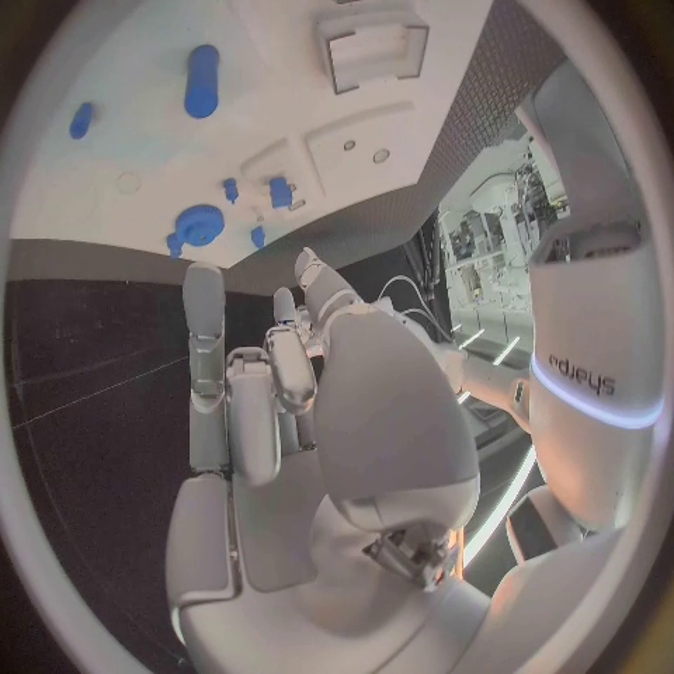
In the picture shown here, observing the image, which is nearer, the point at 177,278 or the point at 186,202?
the point at 186,202

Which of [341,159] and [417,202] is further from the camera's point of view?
[417,202]

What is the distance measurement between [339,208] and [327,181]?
0.090 m

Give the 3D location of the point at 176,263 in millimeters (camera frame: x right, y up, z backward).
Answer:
(-259, 100, -245)

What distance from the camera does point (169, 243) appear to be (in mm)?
179

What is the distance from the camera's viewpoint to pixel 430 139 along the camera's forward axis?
16.7 cm

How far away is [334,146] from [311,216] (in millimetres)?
144

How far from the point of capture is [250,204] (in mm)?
208

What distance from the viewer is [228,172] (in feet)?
0.477

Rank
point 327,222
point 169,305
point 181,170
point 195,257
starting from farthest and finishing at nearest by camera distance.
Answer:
point 169,305 > point 327,222 > point 195,257 > point 181,170

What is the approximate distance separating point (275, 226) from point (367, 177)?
0.159 metres

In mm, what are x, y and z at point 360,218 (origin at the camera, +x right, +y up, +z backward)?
(61, 200, -364)

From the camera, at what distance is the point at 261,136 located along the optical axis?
0.412ft

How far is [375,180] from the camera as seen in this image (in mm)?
238

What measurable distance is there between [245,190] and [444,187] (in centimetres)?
36.3

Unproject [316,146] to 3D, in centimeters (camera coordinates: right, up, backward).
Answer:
(-1.4, 15.1, -15.0)

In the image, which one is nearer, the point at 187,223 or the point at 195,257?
the point at 187,223

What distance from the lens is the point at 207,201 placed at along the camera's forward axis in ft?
0.546

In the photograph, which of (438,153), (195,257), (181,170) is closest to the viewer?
(181,170)

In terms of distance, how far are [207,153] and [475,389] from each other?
631 mm

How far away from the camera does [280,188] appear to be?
0.575ft

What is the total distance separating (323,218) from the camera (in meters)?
0.317

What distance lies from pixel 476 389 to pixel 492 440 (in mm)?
2638
